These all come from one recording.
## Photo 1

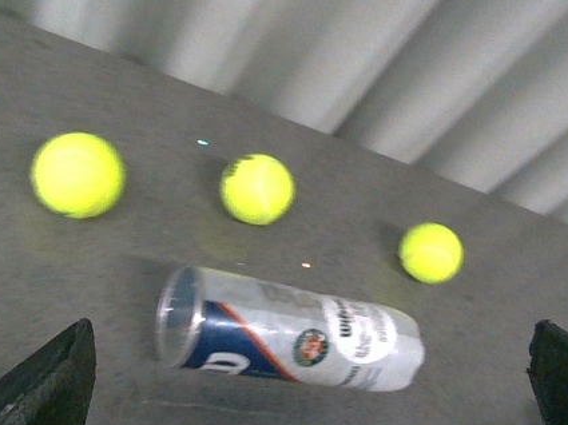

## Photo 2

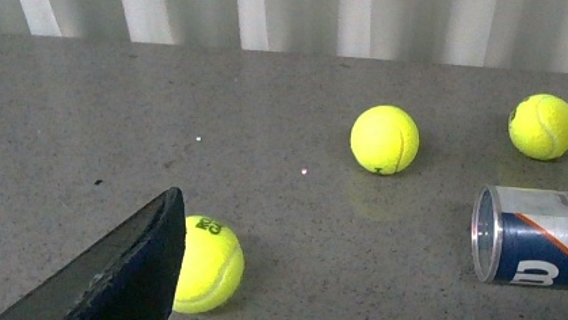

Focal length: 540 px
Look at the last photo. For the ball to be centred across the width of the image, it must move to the left.
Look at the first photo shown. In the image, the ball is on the left.
